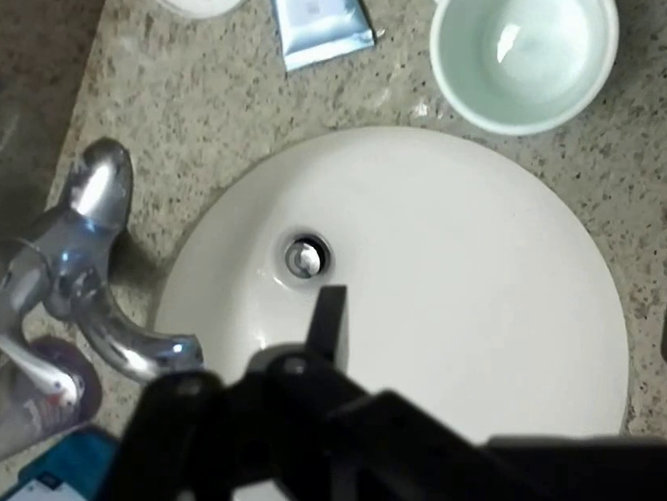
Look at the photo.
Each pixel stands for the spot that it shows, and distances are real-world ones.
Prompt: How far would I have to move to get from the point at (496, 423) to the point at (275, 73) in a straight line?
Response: 27.3 centimetres

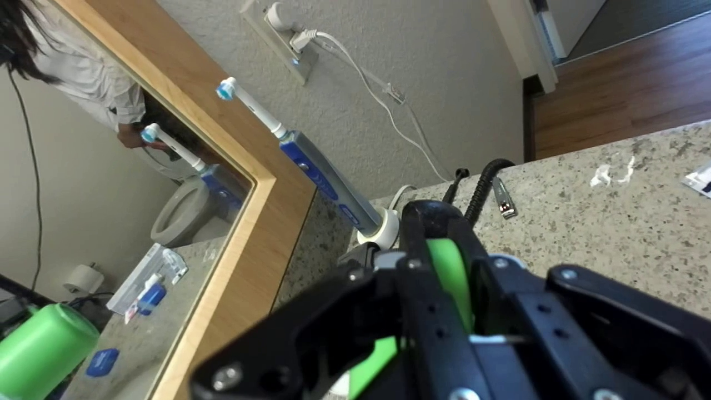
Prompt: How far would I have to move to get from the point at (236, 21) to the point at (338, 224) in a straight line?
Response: 26.2 centimetres

